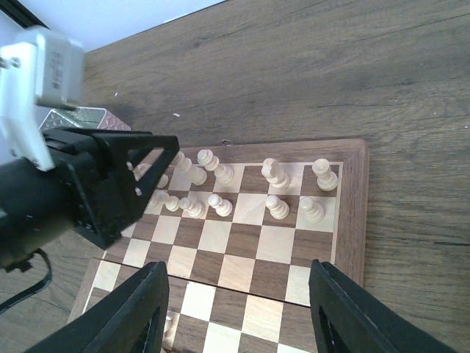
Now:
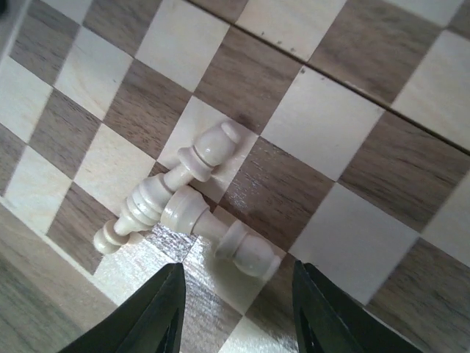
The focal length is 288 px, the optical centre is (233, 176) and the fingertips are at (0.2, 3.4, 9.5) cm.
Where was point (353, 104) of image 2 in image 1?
[206, 289]
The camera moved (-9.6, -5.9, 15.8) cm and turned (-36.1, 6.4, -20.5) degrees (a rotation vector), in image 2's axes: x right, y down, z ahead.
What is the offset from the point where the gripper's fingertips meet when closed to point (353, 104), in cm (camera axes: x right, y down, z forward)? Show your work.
Match in image 1: (206, 289)
Lens distortion: small
Without the rotation = (206, 289) rotated by (36.1, -6.4, 20.5) degrees = (169, 82)
Shift in x = 169 - 353 = -184 px
Pixels from centre = 169 - 233 = -64 px
Depth = (focal length × move right - pixels from centre × move ahead) / shift = (288 × (-9.6) - (-64) × 15.8) / (-184) = (-2764.8 - (-1011.2)) / (-184) = -1753.6 / (-184) = 9.5 cm
Right of the camera = (x - centre x) × depth / focal length = (353 - 233) × 9.5 / 288 = 4.0 cm
Down from the camera = (y - centre y) × depth / focal length = (104 - 176) × 9.5 / 288 = -2.4 cm
Offset = (right, down, depth) - fingertips = (4.0, -2.4, 9.5) - (0.2, 3.4, 9.5) = (3.8, -5.8, 0.0) cm
Between the fingers? no
